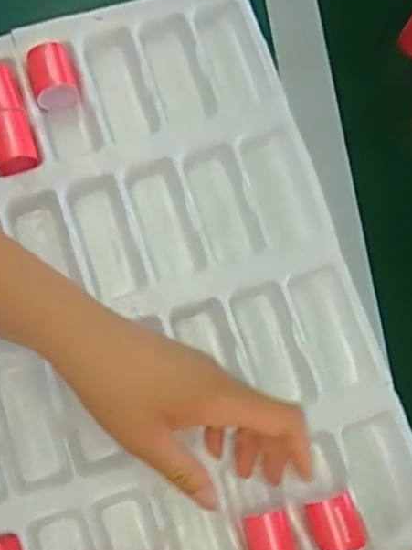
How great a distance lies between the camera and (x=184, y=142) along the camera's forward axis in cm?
45.6

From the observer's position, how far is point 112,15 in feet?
1.56

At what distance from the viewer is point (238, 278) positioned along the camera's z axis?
1.416 feet

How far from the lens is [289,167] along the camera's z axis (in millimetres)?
461

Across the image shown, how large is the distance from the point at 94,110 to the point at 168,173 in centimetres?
7.3

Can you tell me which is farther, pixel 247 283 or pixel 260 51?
pixel 260 51

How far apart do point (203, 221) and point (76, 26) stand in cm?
17.5

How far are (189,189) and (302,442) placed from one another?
20.3 centimetres

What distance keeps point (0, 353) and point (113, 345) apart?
11.6 cm

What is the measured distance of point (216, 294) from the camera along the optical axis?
423 millimetres

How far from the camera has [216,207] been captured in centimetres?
44.8

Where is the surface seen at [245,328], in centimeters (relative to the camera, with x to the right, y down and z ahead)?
(2.8, 3.9, 43.3)

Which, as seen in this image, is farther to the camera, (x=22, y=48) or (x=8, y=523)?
(x=22, y=48)

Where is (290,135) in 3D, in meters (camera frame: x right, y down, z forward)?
(0.060, -0.099, 0.464)

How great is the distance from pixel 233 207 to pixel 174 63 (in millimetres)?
120

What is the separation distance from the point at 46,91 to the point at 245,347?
23.5 centimetres

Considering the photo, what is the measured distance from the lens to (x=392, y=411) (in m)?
0.41

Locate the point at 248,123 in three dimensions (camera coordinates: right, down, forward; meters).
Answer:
(0.029, -0.109, 0.464)

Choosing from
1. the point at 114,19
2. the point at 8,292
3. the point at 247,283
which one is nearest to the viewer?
the point at 8,292

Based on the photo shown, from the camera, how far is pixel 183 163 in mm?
446

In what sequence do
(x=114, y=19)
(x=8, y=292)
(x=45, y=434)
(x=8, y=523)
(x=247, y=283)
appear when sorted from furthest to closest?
(x=114, y=19) → (x=247, y=283) → (x=45, y=434) → (x=8, y=523) → (x=8, y=292)

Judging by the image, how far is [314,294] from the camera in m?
0.44

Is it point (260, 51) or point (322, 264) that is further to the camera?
point (260, 51)
